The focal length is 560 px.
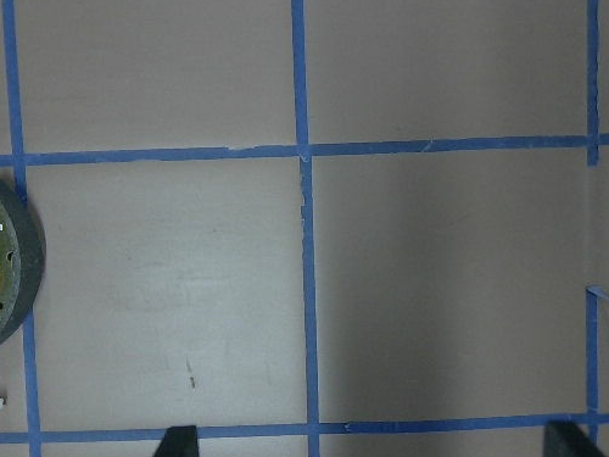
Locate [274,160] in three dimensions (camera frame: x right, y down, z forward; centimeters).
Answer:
(-2.5, -5.7, 47.7)

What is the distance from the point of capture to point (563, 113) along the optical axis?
0.47 m

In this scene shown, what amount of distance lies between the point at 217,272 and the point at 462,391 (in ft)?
0.77

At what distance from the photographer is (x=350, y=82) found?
471 mm

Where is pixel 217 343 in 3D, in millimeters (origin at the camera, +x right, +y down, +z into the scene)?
(-75, 99, 488)

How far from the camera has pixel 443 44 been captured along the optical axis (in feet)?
1.53

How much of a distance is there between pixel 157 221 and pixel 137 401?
158mm

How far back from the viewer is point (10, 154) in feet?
1.59

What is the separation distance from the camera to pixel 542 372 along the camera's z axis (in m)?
0.48

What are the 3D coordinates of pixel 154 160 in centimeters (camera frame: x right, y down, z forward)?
(-12.6, -5.7, 48.0)

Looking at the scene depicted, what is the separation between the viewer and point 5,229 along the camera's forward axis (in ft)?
1.52

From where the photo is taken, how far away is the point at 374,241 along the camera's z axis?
478mm

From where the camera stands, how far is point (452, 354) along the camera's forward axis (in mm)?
481

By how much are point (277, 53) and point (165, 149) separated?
4.86 inches

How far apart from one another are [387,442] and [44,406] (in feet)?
0.98

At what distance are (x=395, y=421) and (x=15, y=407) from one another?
32.9 cm

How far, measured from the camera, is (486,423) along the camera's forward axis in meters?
0.48

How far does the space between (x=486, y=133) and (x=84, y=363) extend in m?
0.40
